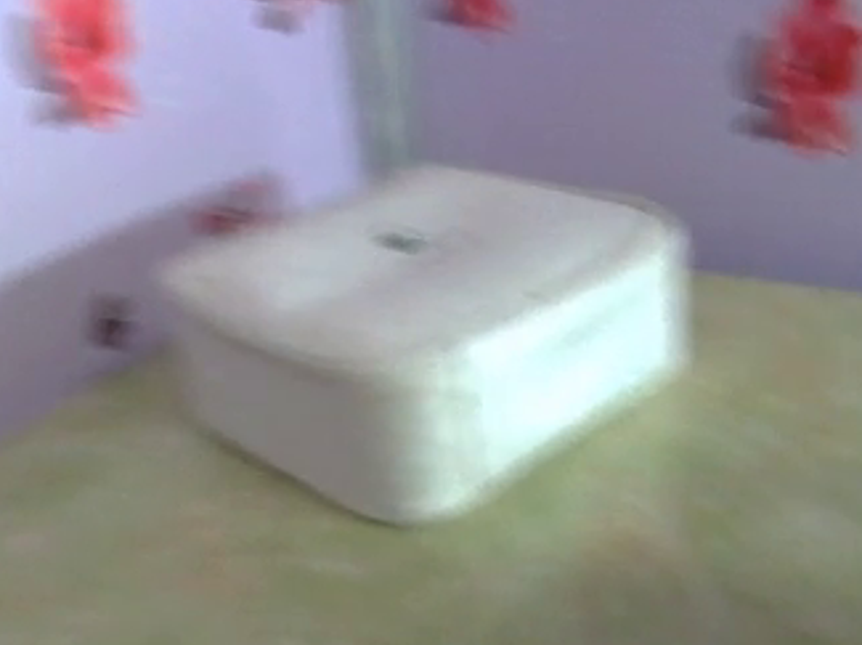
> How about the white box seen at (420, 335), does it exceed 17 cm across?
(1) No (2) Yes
2
